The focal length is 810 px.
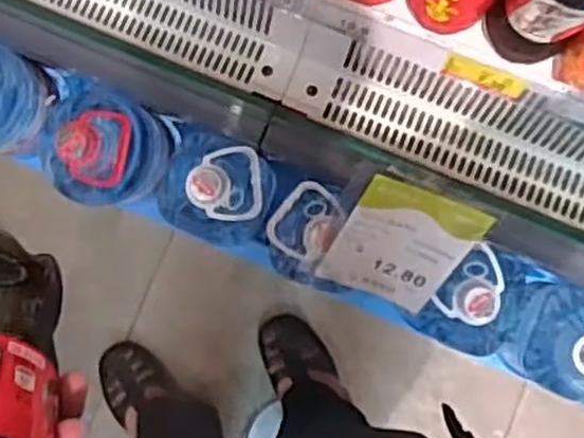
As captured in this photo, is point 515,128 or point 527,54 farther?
point 515,128

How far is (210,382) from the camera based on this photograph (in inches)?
49.05

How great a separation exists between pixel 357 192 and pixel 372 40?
17.2 centimetres

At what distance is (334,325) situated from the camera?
4.157 ft

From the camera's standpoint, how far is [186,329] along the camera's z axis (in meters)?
1.266

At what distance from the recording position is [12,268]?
46.7 cm

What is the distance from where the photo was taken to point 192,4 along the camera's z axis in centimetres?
98.3

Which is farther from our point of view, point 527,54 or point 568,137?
point 568,137

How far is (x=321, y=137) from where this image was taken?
96.5 centimetres

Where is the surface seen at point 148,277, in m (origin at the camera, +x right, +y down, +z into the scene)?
(-0.229, 0.091, 1.290)

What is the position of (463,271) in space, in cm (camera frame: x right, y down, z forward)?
(20.4, 6.0, 99.1)

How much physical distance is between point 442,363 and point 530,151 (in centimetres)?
40.2

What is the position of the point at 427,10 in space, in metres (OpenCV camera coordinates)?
(0.140, -0.217, 0.832)

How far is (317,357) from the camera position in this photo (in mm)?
1263

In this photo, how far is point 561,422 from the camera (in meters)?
1.258

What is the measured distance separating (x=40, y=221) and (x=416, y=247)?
641 mm

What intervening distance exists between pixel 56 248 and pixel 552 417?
0.804m

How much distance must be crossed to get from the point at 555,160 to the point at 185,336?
605 millimetres

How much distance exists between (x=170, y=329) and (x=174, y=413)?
0.128 m

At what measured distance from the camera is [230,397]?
4.078 ft
